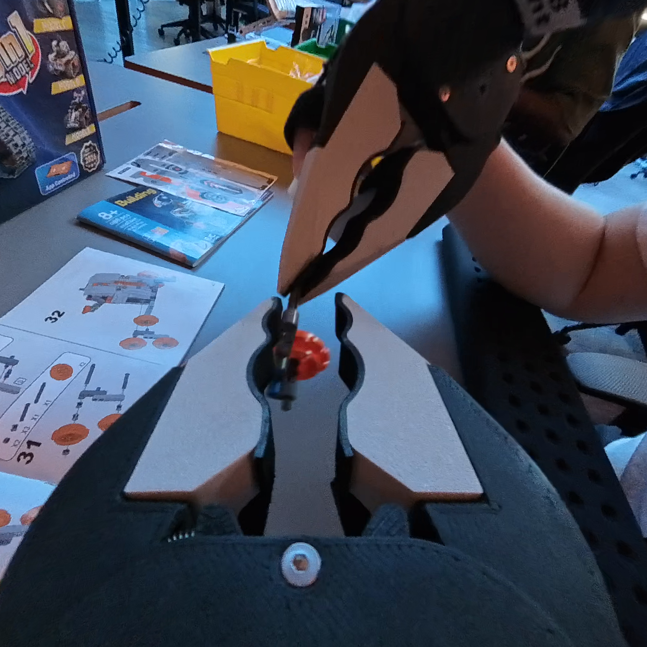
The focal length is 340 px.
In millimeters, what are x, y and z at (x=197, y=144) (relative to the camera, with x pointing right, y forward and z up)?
(-186, 487, 258)

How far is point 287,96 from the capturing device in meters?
0.478

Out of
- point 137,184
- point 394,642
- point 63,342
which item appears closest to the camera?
point 394,642

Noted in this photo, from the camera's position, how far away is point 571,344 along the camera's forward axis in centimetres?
159.7

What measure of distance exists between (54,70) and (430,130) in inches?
13.26

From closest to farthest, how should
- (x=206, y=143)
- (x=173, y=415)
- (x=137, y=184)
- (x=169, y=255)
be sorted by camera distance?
(x=173, y=415) → (x=169, y=255) → (x=137, y=184) → (x=206, y=143)

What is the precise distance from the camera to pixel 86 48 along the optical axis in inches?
116.83

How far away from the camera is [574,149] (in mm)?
1056

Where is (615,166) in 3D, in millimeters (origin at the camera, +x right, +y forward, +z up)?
(911, 1111, 489)

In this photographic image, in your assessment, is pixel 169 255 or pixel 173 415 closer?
pixel 173 415

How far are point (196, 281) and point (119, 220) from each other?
0.106 meters

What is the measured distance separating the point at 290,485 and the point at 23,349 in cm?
19.0

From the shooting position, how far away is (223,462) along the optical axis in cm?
6.7

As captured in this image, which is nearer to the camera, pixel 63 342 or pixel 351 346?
pixel 351 346

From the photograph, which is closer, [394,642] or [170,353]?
[394,642]

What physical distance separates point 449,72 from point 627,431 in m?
0.612

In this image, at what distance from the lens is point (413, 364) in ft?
0.314

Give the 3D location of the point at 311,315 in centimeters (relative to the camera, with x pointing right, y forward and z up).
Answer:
(-1.2, 30.0, 0.6)

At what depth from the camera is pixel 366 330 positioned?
11.0 centimetres

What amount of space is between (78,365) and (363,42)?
0.766ft

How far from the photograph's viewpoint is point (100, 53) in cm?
297.3

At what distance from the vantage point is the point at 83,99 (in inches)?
12.92

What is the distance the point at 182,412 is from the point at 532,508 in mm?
74
